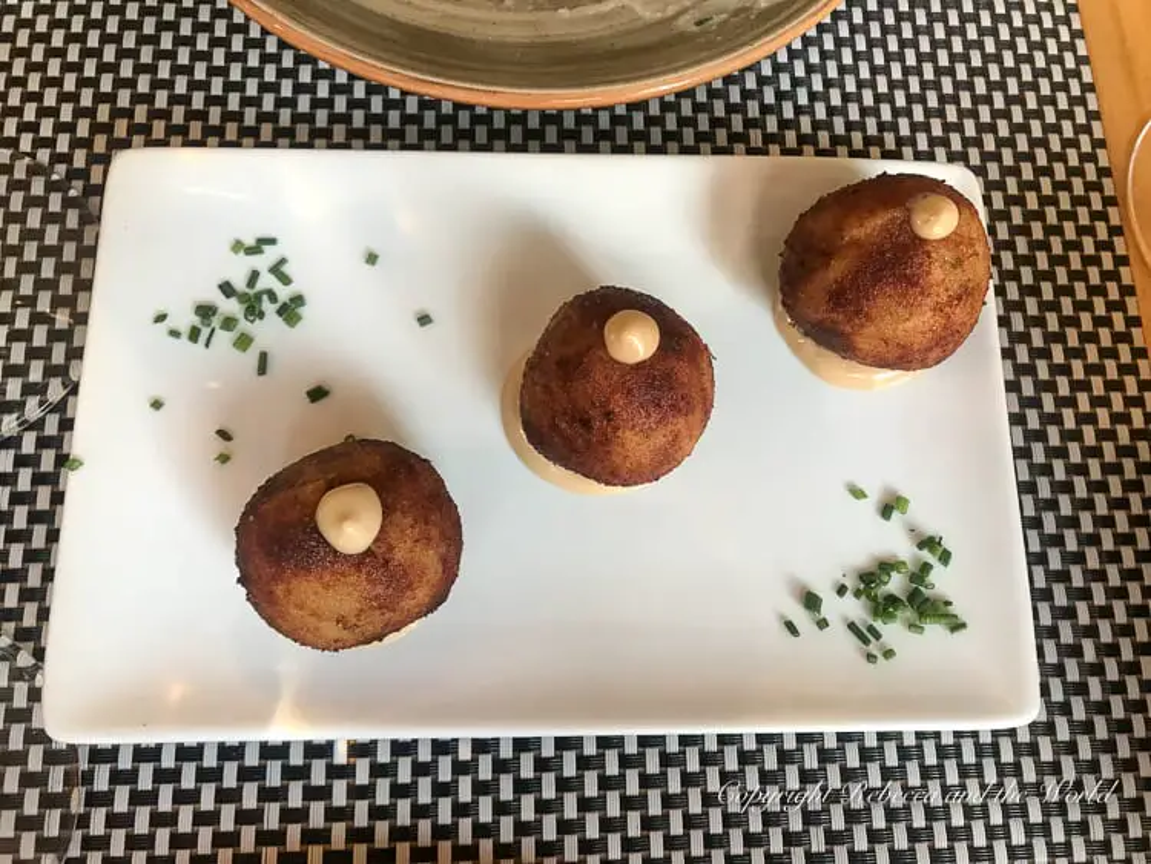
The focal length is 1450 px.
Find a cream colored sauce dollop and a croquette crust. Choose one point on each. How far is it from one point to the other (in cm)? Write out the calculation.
Cream colored sauce dollop: pixel (834, 361), depth ≈ 37.9 cm
Croquette crust: pixel (336, 577), depth ≈ 33.0 cm
Offset across the image ≈ 13.2 cm
Depth offset = 37.9 - 33.0 = 4.9 cm
Distance = √(offset across the image² + depth offset²) = √(13.2² + 4.9²) = 14.1 cm
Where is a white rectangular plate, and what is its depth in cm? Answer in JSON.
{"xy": [528, 542], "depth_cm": 36.4}
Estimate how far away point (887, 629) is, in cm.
36.2
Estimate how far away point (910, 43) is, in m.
0.425
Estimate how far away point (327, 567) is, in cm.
33.0
